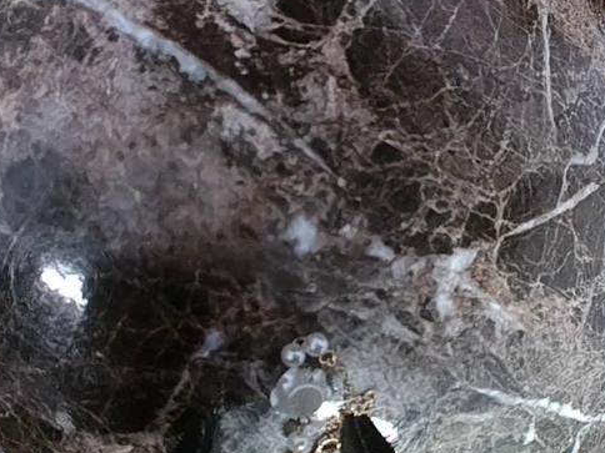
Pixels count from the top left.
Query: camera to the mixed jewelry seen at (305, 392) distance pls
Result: 10.3 cm
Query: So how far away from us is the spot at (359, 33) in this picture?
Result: 8.8 cm
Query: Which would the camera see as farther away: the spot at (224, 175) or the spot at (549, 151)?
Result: the spot at (549, 151)
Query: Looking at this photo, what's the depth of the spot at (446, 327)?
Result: 11.1 cm
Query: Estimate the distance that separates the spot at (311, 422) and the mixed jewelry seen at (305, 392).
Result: 1.1 cm
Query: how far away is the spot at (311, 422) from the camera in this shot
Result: 10.6 cm
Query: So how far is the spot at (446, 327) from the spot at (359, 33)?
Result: 7.8 cm
